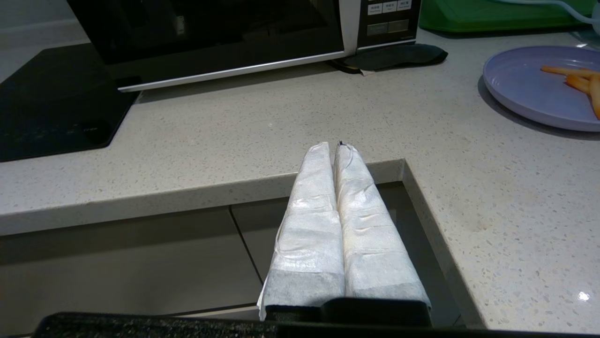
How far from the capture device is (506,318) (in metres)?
0.218

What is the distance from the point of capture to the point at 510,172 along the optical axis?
1.019ft

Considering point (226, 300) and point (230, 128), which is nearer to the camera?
point (230, 128)

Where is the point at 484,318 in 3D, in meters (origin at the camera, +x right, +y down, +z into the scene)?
(0.134, 0.109, 0.219)

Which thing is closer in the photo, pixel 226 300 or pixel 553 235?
pixel 553 235

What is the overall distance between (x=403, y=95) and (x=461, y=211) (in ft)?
0.659

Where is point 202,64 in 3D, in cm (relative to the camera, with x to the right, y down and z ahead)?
(-15.1, -16.1, 45.9)

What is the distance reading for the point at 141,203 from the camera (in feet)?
1.194

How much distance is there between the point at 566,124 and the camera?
0.331 meters

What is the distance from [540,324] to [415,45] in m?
0.416

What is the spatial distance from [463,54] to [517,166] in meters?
0.251

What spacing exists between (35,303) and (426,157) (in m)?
0.683

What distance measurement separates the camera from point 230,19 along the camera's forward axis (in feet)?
1.393

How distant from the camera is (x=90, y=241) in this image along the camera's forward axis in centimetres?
41.8

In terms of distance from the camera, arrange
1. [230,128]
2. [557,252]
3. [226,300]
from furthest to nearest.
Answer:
[226,300]
[230,128]
[557,252]

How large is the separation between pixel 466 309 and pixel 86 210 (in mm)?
421

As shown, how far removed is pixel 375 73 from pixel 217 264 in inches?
15.35

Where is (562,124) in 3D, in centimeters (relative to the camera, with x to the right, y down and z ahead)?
(29.1, -5.0, 33.4)

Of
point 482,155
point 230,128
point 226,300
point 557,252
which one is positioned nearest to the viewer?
point 557,252

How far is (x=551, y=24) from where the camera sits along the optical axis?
0.527 meters

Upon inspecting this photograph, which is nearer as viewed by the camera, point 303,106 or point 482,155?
point 482,155

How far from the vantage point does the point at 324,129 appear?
1.291 ft

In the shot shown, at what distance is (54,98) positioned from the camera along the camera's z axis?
570 millimetres
